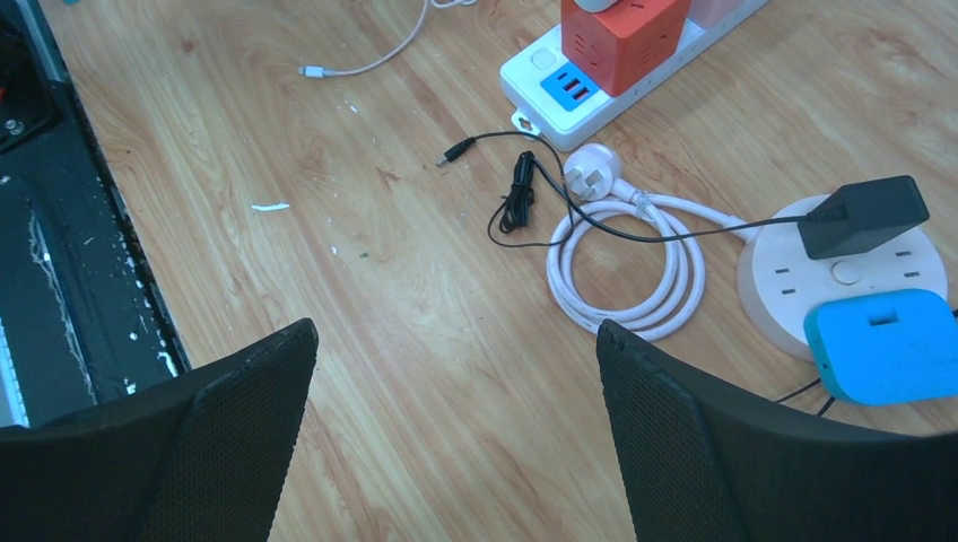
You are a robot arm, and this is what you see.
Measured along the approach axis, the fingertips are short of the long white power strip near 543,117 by 8.7 in.
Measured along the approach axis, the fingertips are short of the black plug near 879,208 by 3.8 in.
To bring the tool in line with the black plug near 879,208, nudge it right.
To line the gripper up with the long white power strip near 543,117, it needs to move 2.1 in right.
